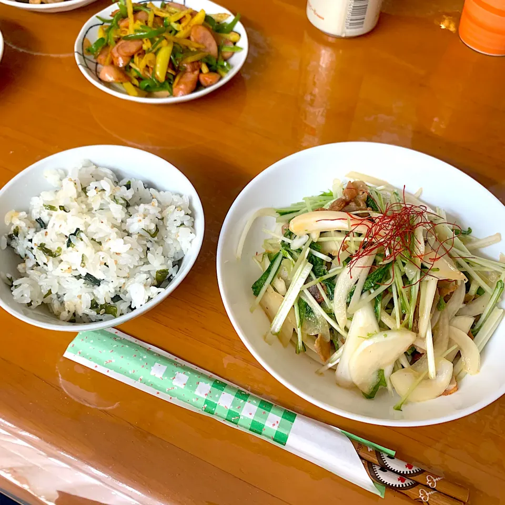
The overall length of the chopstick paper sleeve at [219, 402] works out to 17.8 centimetres.
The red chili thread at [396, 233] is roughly 5.4 centimetres across.
